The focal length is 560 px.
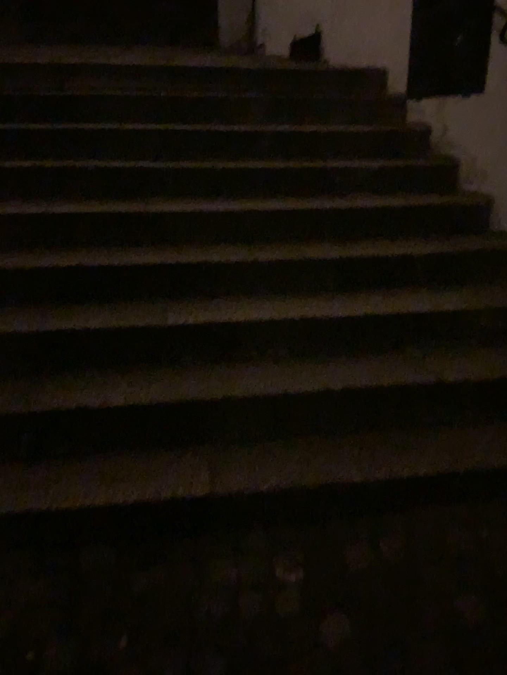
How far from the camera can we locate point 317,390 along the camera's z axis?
196 centimetres

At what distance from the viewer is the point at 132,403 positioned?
1876mm

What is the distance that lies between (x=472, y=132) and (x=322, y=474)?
1992 millimetres

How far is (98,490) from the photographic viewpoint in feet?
5.50

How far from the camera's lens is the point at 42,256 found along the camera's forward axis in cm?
245

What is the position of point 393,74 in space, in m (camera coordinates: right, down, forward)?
(0.91, -1.65, 3.61)

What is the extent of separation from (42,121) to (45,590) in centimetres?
254

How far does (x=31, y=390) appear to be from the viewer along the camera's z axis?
191 cm

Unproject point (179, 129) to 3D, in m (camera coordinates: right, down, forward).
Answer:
(-0.42, -1.15, 3.20)

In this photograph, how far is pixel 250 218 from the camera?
102 inches

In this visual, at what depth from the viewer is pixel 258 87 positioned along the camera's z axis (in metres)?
3.36

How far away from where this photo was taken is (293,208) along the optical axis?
2.67m

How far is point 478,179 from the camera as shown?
283cm

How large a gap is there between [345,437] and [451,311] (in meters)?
0.79

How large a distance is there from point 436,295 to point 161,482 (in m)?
1.38

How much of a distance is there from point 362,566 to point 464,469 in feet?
1.71

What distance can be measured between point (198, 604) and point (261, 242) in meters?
1.50

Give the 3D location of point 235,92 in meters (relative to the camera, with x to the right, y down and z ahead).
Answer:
(-0.10, -1.41, 3.33)
